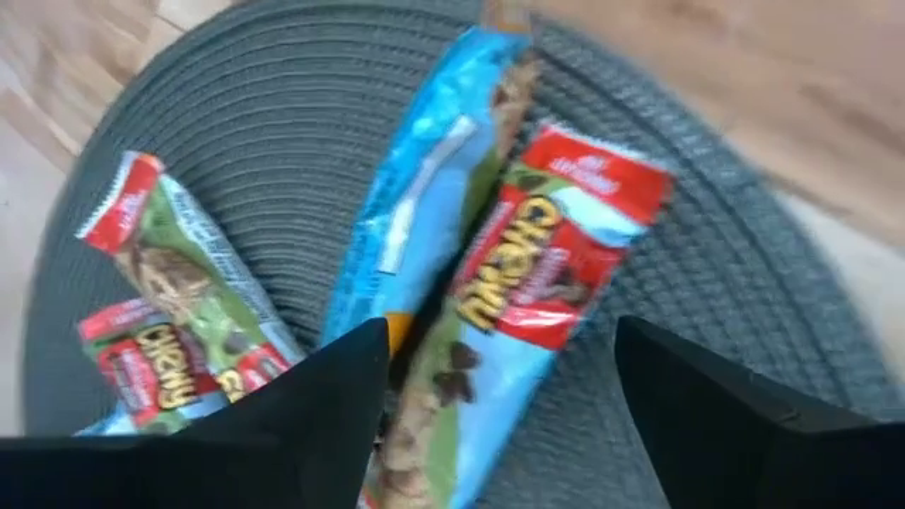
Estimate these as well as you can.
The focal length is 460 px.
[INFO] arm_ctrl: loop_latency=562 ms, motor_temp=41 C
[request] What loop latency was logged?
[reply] The logged loop latency was 562 ms.
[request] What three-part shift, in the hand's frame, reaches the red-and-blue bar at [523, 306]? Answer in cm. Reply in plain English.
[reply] That's 0.4 centimeters right, 0.9 centimeters up and 0.4 centimeters back.
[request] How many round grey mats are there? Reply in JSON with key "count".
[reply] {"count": 1}
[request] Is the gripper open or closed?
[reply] The gripper is open.
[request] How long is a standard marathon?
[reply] A standard marathon is about 42.2 kilometres long.
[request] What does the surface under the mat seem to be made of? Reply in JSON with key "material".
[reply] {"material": "wood"}
